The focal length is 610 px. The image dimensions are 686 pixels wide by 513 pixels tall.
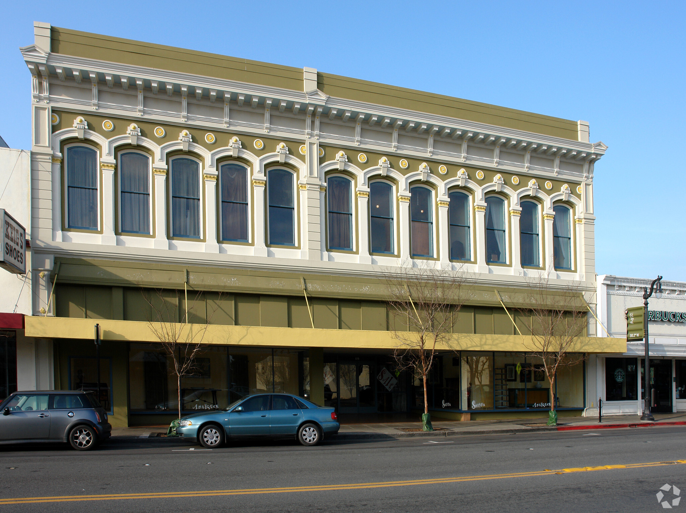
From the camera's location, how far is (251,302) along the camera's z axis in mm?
20516

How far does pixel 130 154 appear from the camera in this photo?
19984 mm

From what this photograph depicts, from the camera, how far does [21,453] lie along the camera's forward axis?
13.5 metres

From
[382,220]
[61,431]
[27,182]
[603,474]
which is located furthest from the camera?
[382,220]

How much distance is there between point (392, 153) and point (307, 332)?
8190 millimetres

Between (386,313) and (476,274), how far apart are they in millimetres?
4199

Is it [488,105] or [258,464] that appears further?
[488,105]

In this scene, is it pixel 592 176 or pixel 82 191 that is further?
pixel 592 176

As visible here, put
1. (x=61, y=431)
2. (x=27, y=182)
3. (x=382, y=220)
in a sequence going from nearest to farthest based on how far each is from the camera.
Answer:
(x=61, y=431) < (x=27, y=182) < (x=382, y=220)

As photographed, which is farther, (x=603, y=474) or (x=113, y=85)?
(x=113, y=85)

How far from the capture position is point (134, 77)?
1953 cm

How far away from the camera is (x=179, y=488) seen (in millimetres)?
9516

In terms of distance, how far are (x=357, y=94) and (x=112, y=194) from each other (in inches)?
384

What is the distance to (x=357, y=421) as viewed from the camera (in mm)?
21906

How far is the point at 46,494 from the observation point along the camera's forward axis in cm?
898

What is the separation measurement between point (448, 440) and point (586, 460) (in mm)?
5166

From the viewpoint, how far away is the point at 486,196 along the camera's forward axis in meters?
25.3

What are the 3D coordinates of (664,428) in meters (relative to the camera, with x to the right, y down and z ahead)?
(11.46, 6.13, 21.64)

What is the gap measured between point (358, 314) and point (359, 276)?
1377 millimetres

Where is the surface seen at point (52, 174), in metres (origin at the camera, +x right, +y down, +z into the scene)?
(-8.93, -2.52, 18.66)

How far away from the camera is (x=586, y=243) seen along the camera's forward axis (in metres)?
26.7

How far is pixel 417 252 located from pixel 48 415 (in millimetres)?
14307

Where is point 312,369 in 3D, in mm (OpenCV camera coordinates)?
(-1078, 3933, 21109)
